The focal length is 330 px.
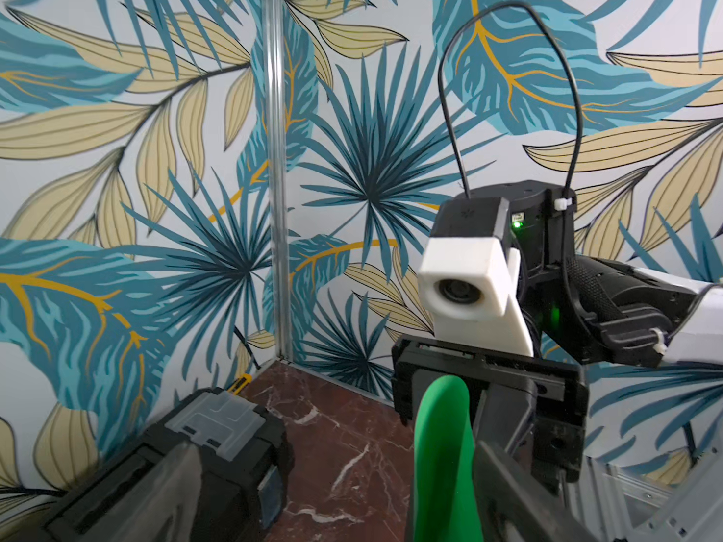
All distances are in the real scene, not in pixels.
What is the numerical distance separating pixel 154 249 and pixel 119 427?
1.034 feet

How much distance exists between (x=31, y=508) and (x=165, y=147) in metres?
0.58

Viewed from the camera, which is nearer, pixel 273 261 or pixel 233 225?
pixel 233 225

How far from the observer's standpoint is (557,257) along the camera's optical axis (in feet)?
0.79

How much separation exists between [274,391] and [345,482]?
293 millimetres

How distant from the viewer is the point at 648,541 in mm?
403

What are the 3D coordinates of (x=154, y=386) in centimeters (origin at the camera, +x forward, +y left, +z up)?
(62.7, 41.9, -21.8)

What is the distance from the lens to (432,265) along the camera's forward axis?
143mm

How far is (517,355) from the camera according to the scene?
18.8 cm

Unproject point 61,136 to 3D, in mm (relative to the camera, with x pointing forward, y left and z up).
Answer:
(426, 424, 177)

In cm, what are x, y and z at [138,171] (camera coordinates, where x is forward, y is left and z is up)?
(53.1, 38.4, 16.0)

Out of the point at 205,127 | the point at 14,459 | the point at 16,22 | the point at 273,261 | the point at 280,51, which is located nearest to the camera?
the point at 16,22

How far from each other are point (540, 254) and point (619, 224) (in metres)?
0.47

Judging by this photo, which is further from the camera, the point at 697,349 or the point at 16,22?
the point at 16,22

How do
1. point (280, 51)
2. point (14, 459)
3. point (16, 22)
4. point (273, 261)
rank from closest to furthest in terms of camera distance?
1. point (16, 22)
2. point (14, 459)
3. point (280, 51)
4. point (273, 261)

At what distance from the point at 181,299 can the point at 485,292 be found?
2.198 feet

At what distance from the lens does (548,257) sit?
24.0 cm

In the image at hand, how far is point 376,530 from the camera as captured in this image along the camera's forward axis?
55.7 cm

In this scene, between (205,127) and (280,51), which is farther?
(280,51)

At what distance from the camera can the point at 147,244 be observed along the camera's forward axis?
56.8 centimetres

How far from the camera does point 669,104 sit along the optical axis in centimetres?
52.5

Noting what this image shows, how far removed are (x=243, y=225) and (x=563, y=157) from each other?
0.67m

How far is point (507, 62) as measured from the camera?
58.5 centimetres
